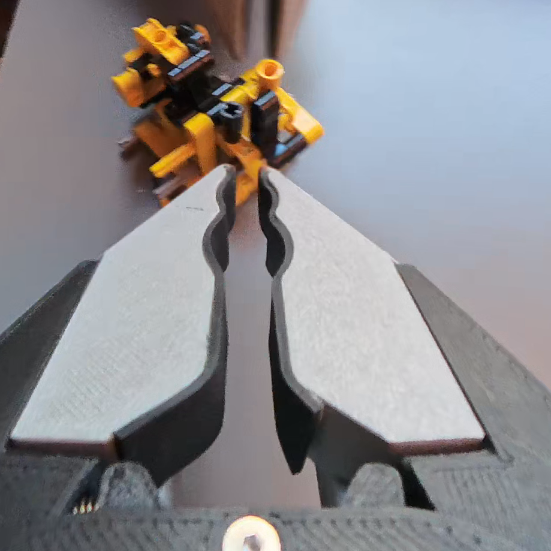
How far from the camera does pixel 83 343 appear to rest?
78mm

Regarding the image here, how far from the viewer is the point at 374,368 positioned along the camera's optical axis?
7.8 cm

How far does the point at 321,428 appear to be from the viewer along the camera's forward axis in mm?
72

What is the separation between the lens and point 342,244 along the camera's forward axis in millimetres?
102

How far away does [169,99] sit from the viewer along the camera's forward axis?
169 millimetres

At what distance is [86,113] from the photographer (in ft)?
0.666

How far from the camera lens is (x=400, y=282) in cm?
9.4

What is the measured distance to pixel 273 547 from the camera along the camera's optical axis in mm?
55

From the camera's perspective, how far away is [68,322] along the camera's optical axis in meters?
0.081

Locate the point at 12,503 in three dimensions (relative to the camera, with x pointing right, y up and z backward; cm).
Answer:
(-3.1, -2.6, -5.9)
